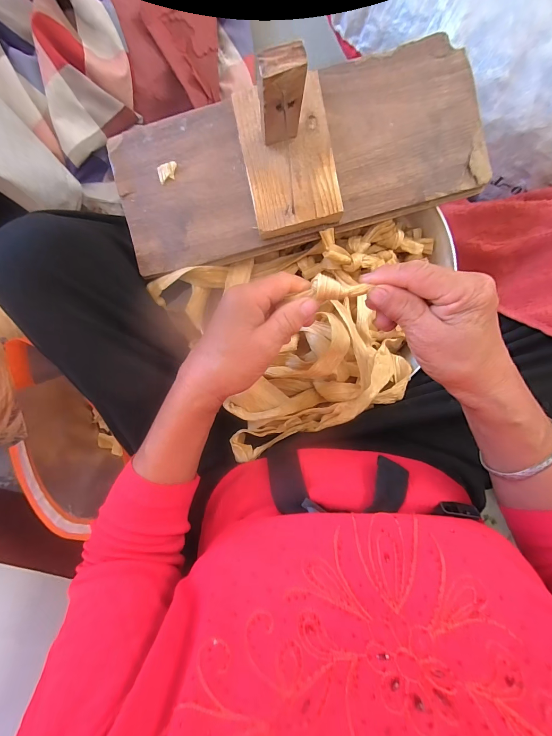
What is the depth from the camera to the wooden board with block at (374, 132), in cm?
28.4
